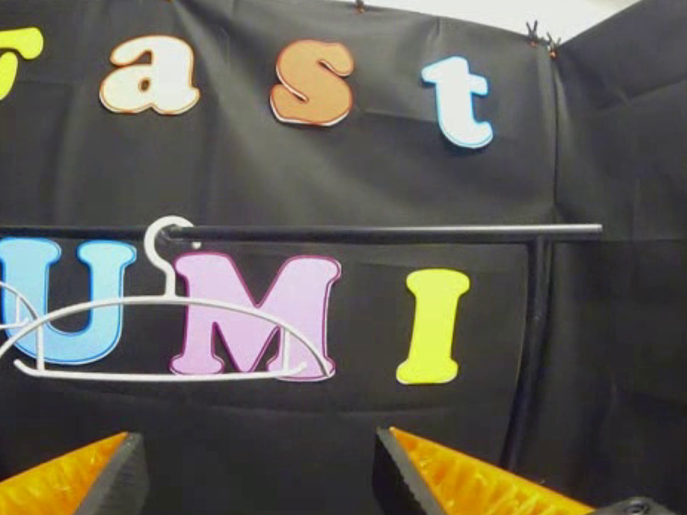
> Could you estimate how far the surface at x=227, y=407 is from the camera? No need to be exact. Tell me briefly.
Around 36 in.
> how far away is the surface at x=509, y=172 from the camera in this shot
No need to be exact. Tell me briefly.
Somewhere near 46 in.
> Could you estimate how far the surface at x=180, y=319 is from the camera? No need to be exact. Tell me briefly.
Somewhere near 37 in.
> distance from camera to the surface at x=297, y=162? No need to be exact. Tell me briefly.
Close to 40 in.
